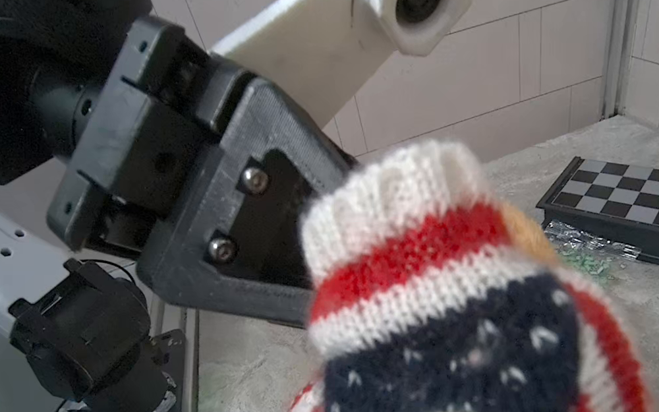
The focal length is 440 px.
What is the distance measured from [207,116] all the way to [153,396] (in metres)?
0.38

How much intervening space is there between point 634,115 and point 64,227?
0.84 meters

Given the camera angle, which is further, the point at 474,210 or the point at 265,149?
the point at 265,149

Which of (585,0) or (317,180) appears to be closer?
(317,180)

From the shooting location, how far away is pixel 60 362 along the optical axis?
364 millimetres

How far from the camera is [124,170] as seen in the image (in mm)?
134

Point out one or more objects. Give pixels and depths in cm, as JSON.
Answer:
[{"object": "sweater", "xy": [453, 354], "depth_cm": 6.8}]

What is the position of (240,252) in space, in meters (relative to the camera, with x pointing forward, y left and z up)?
(0.137, 0.025, -0.014)

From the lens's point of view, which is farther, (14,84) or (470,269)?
(14,84)

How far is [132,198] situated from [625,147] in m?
0.70

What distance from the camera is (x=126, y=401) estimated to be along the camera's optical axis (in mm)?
416

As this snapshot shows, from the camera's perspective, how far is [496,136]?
76.2cm

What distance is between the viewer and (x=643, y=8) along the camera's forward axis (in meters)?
0.67

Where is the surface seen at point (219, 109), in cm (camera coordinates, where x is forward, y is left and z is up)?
(13.7, 2.8, 2.3)

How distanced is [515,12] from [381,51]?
2.035ft

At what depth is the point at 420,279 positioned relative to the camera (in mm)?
76

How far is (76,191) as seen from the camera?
13.8 cm

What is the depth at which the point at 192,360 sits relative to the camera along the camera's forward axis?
1.667 feet
